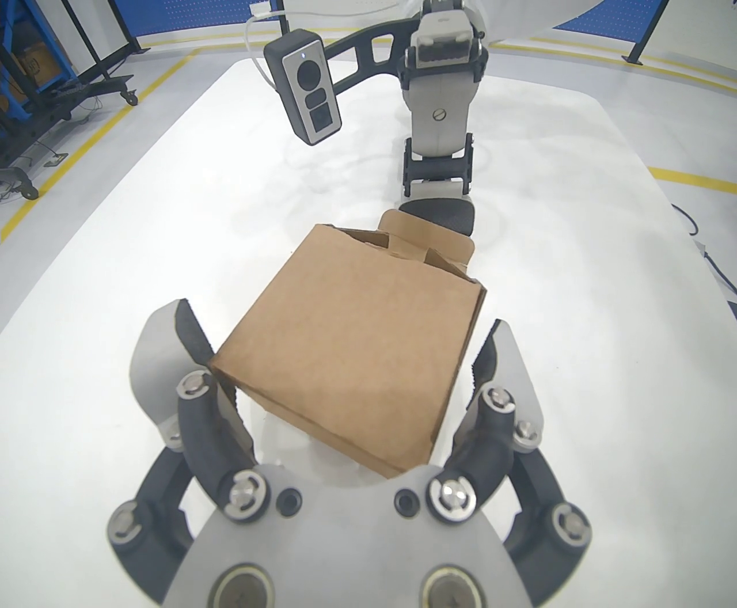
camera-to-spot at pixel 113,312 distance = 20.0 cm.
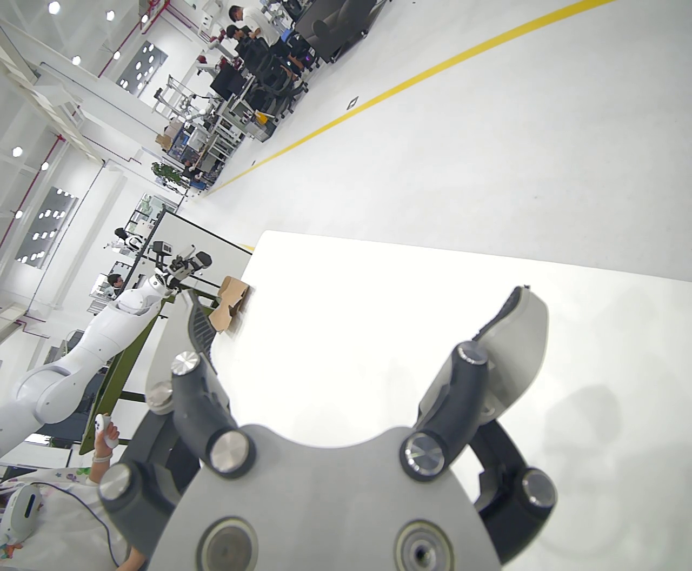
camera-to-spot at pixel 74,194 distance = 507.9 cm.
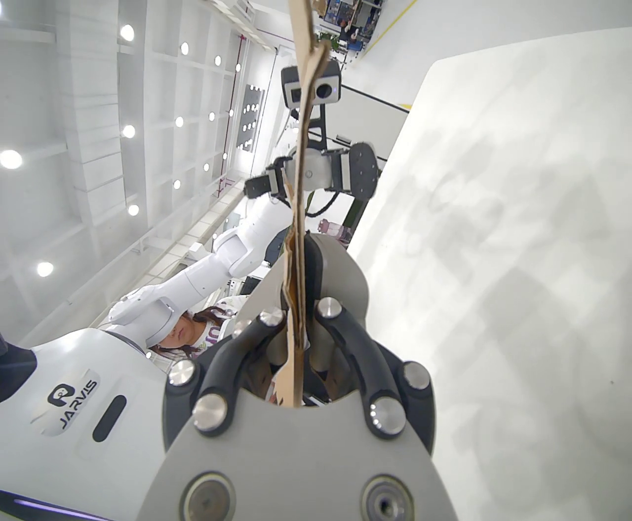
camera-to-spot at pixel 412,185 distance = 44.3 cm.
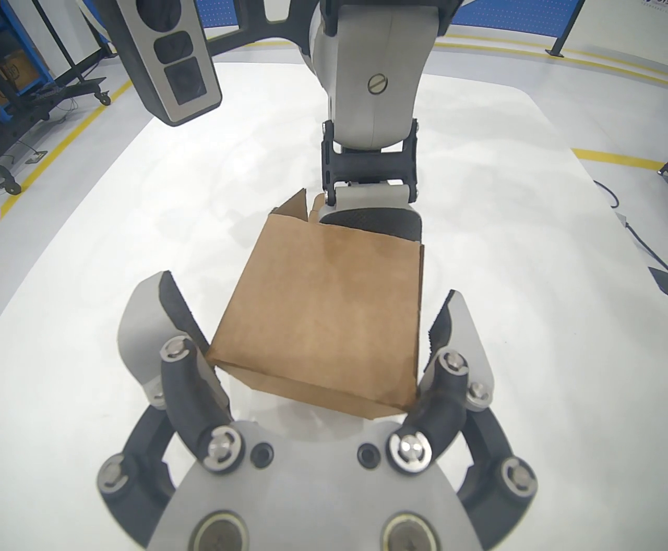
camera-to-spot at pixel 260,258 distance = 12.0 cm.
